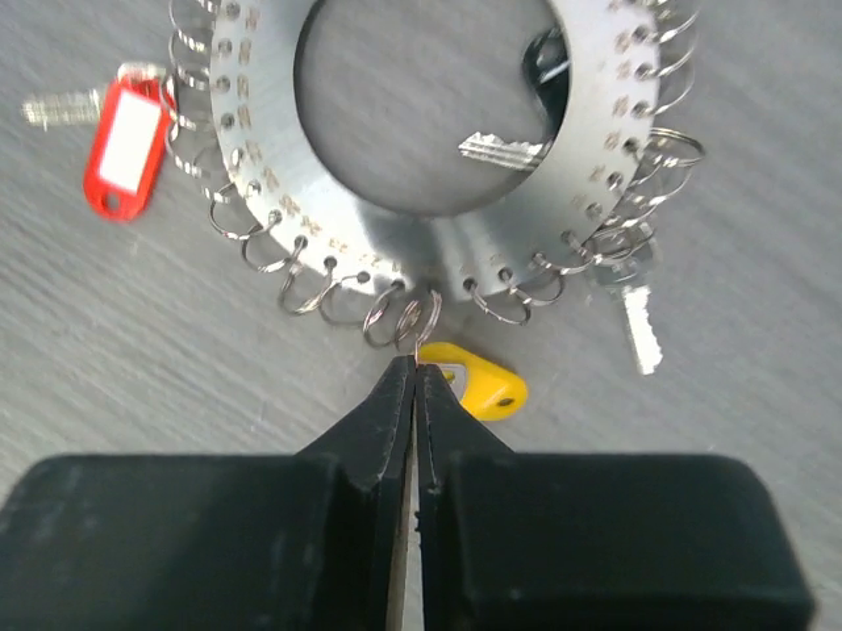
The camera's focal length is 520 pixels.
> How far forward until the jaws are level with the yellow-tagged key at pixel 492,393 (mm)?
6
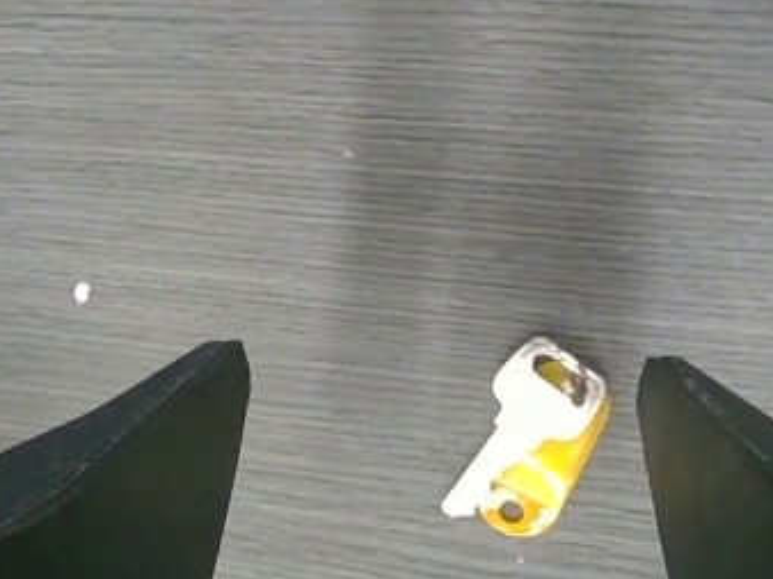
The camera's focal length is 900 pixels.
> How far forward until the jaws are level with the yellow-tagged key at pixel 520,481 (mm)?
20
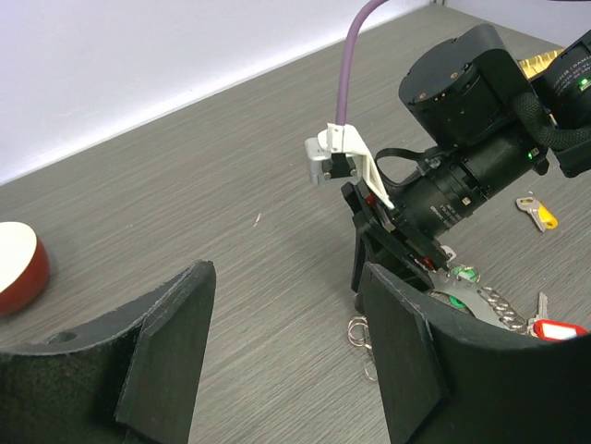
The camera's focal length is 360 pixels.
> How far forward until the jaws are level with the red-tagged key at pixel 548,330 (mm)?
58
